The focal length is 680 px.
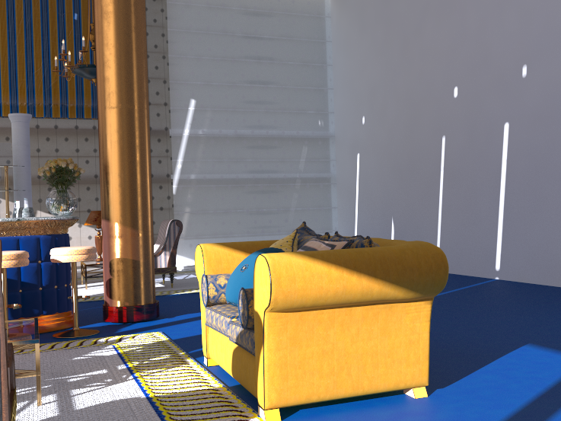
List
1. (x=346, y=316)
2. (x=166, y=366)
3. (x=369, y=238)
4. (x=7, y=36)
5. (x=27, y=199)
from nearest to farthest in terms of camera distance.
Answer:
(x=346, y=316) < (x=369, y=238) < (x=166, y=366) < (x=27, y=199) < (x=7, y=36)

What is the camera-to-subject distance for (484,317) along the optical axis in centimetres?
614

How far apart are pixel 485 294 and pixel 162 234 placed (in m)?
4.69

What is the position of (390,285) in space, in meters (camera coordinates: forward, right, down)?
(3.36, 0.55, 0.37)

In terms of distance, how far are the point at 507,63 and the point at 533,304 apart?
3.69 metres

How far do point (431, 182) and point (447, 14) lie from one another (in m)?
2.62

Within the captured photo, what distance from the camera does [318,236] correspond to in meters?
4.09

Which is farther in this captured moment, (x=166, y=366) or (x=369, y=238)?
(x=166, y=366)

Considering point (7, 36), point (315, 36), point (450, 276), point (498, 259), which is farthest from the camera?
point (315, 36)

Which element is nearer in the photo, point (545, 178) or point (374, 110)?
point (545, 178)

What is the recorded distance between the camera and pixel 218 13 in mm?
13420

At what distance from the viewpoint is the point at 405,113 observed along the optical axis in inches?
452

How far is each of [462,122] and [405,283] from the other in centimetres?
707

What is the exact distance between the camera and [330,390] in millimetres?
3428

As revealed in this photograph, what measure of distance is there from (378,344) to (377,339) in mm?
25

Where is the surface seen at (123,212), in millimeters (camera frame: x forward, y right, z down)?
(6692, -1522, 23)

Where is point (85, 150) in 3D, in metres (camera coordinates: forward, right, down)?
(12.70, -3.58, -1.11)

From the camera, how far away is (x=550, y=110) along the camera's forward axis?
818 centimetres

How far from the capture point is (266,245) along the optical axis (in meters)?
4.82

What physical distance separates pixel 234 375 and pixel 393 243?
3.94ft

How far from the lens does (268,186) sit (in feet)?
45.0

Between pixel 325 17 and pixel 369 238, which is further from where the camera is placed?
pixel 325 17

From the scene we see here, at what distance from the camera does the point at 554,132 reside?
8127 mm
